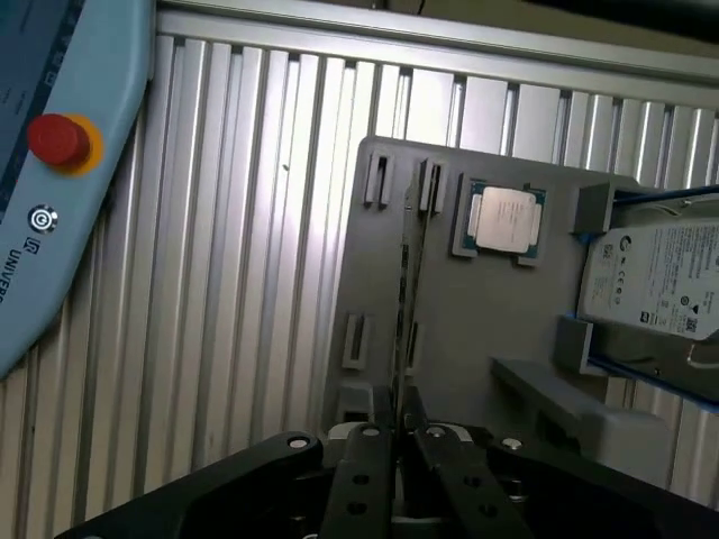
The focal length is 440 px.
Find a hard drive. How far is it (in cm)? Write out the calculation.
Location: (657, 282)
Edges: (648, 225), (648, 329)
Span in the image = 329 - 225 = 104 px
Actual span ~ 6.1 cm
Distance = focal length * actual span / span in the image = 440 * 6.1 / 104 = 25.8 cm
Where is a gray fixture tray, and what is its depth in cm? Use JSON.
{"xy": [494, 326], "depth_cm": 31.8}
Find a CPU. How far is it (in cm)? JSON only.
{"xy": [502, 217], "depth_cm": 30.0}
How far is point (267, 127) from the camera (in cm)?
31.4
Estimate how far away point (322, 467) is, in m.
0.103
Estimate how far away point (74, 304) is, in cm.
31.0
